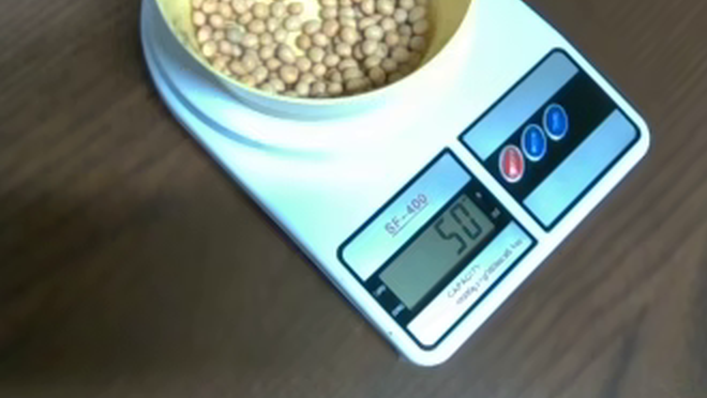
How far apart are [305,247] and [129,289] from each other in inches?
3.02

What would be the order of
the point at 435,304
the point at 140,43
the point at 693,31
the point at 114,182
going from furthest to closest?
the point at 693,31
the point at 140,43
the point at 114,182
the point at 435,304

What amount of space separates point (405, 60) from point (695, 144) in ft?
0.491

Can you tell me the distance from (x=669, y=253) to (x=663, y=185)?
3.2 cm

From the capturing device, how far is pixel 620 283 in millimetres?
306

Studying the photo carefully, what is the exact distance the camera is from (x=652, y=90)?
1.115ft

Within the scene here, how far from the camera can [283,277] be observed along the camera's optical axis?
0.294 m

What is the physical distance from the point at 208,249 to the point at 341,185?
64 millimetres

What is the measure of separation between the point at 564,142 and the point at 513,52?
46mm

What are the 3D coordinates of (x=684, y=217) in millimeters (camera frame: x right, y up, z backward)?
(149, -8, -319)

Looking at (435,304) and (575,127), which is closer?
(435,304)

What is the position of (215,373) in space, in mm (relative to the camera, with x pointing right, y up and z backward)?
(-56, -71, -278)

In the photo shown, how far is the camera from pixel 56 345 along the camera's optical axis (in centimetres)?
27.6

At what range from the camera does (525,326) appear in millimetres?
296

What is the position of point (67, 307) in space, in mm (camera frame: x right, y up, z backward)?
(-119, -45, -281)

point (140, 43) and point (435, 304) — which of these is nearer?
point (435, 304)

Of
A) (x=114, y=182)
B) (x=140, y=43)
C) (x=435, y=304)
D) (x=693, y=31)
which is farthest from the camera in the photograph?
(x=693, y=31)

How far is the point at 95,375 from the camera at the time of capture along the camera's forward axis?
0.273m

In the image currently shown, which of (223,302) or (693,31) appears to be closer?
(223,302)

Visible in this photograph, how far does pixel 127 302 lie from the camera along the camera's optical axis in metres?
0.284

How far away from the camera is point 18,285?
282mm

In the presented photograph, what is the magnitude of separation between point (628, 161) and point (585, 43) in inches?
2.72

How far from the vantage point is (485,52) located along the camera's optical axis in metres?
0.313
